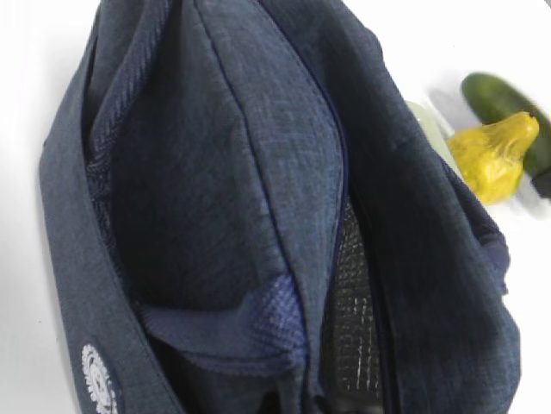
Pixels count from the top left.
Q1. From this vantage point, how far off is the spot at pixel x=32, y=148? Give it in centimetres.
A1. It's roughly 29.4 centimetres from the lens.

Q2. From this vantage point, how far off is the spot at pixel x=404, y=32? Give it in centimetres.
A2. It's roughly 50.0 centimetres from the lens.

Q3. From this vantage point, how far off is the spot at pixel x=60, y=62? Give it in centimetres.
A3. It's roughly 32.8 centimetres from the lens.

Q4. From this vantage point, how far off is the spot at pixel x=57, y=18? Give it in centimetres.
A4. It's roughly 34.3 centimetres from the lens.

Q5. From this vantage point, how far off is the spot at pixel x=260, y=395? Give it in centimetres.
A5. It's roughly 11.4 centimetres from the lens.

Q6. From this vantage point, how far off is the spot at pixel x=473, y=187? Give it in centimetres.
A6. It's roughly 37.3 centimetres from the lens.

